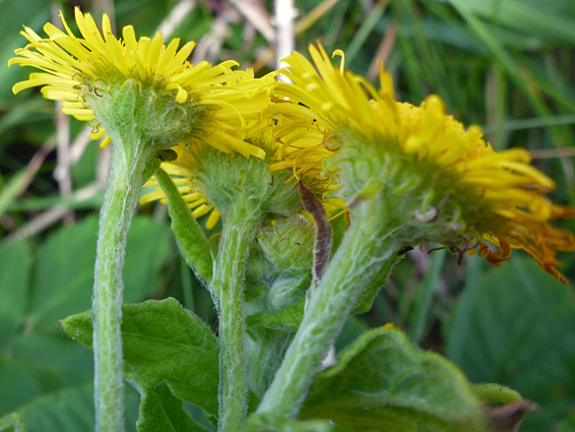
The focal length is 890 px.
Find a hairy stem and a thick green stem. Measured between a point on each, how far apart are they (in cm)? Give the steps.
Hairy stem: pixel (113, 283), depth ≈ 7.9 cm
Thick green stem: pixel (234, 311), depth ≈ 8.2 cm
Offset across the image ≈ 1.1 cm
Depth offset = 8.2 − 7.9 = 0.3 cm
Distance = √(offset across the image² + depth offset²) = √(1.1² + 0.3²) = 1.1 cm
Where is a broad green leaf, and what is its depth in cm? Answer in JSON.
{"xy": [164, 350], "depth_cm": 8.2}
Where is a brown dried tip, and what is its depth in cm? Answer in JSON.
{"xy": [320, 231], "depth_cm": 7.9}
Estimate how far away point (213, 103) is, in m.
0.082
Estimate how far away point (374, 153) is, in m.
0.075
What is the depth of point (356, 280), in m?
0.075
